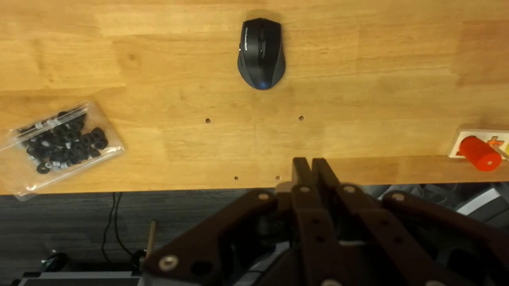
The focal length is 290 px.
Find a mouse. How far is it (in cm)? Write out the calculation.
Location: (260, 60)
Edge pixels: (261, 18), (261, 89)
Size in pixels = 89 - 18 = 71 px
True size ~ 9.7 cm
Depth = focal length * true size / size in pixels = 290 * 9.7 / 71 = 39.6 cm
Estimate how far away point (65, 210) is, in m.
1.595
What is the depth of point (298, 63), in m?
0.438
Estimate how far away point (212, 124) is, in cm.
49.6
